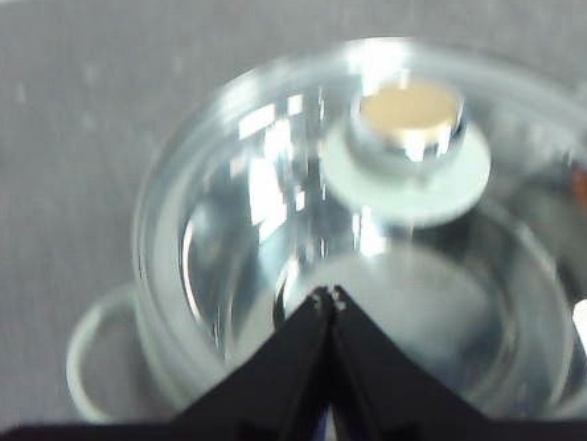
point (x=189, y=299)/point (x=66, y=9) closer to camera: point (x=189, y=299)
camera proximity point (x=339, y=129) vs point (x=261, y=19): point (x=339, y=129)
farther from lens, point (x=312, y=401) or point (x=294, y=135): point (x=294, y=135)
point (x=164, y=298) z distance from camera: 251 millimeters
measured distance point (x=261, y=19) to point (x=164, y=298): 436 millimeters
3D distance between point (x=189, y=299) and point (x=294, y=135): 122 millimeters
